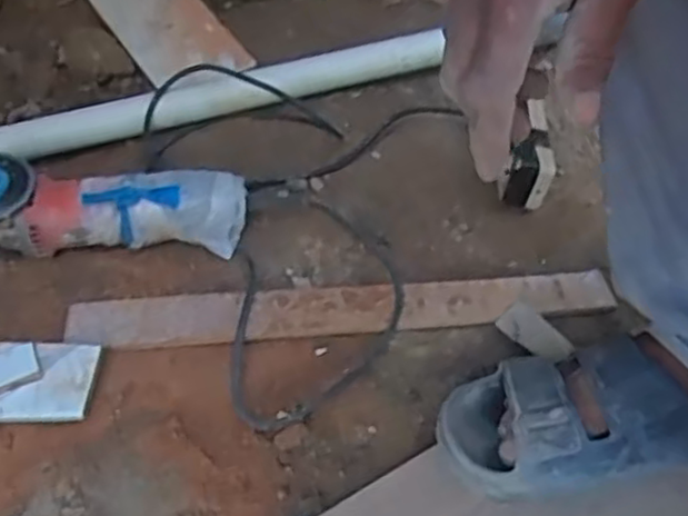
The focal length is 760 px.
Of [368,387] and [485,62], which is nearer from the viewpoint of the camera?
[485,62]

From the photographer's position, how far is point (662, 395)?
529mm

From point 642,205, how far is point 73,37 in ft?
2.392

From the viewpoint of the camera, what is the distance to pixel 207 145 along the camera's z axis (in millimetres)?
862

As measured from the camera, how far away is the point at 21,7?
105.6 centimetres

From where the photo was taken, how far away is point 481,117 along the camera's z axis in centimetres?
30.3

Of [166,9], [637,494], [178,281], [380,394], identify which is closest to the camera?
[637,494]

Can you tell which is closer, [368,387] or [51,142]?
[368,387]

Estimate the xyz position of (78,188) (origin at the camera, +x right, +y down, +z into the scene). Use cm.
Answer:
(-25.1, -6.6, 70.8)

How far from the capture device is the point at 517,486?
0.530 metres

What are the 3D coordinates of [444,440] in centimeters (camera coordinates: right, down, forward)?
(7.3, 13.3, 55.7)

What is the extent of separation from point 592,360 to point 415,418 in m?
0.154

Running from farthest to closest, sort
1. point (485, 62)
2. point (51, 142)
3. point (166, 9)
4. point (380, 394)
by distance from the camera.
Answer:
point (166, 9) → point (51, 142) → point (380, 394) → point (485, 62)

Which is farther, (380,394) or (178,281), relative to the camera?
(178,281)

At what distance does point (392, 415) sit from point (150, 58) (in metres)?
0.573

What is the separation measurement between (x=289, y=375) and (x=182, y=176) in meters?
0.225

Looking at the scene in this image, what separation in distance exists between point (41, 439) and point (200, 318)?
6.45 inches

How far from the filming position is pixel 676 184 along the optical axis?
0.482 m

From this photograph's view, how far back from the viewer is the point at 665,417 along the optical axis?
535 millimetres

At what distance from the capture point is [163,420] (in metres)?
0.612

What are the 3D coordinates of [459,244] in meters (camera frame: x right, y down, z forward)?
(0.117, -0.014, 0.777)

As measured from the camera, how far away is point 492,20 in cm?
28.8

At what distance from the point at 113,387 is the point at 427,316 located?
0.282 metres
